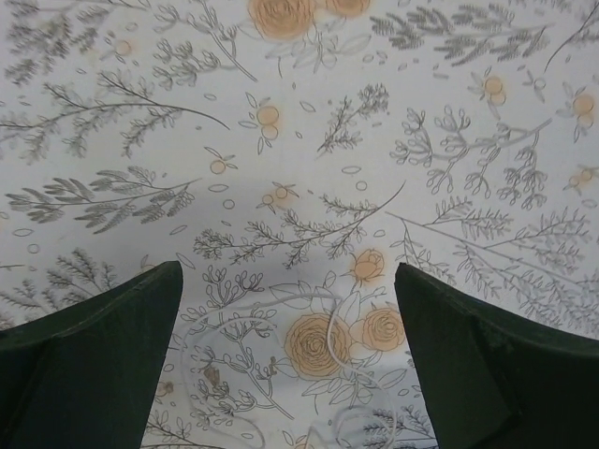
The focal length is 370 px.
For the point at 110,193 versus the point at 411,276, closer to the camera is the point at 411,276.
The depth of the point at 184,112 is 21.6 centimeters.
Seen from the camera, the point at 105,200 lies at a depth of 21.4 centimeters.
